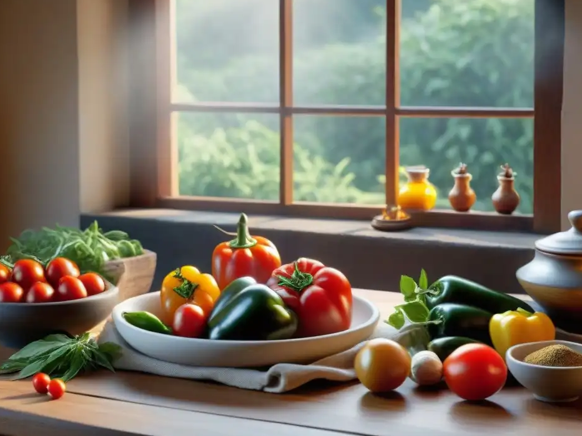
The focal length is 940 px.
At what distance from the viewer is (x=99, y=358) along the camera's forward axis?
1.61 m

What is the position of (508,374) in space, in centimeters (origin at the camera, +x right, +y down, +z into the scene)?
(35, 26, 153)

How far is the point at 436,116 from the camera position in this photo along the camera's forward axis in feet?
9.10

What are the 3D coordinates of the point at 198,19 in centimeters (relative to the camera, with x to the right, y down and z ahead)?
(-65, -141, 662)

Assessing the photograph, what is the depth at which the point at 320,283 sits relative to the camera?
63.9 inches

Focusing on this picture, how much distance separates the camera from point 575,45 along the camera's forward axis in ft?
8.28

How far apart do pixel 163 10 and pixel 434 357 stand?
2.04 metres

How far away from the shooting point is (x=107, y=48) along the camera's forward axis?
315 cm

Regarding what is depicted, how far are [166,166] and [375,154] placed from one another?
3.71 metres

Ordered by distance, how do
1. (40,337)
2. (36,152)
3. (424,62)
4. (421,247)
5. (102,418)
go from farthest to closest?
(424,62) → (36,152) → (421,247) → (40,337) → (102,418)

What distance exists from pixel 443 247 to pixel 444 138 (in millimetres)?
3934

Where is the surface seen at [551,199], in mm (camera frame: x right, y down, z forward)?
(749, -54, 2702)

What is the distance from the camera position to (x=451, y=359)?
143 cm

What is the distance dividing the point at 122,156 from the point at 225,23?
371 centimetres

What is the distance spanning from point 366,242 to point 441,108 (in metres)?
0.48

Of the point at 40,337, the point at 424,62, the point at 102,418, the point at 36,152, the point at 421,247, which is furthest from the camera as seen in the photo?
the point at 424,62

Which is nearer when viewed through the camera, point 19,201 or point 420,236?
point 420,236

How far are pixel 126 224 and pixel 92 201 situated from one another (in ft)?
0.60

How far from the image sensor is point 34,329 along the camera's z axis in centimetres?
168

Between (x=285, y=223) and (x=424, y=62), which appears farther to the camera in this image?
(x=424, y=62)

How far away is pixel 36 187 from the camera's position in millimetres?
3138

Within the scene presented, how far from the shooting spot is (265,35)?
25.6 feet

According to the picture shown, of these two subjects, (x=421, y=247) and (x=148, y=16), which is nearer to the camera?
(x=421, y=247)
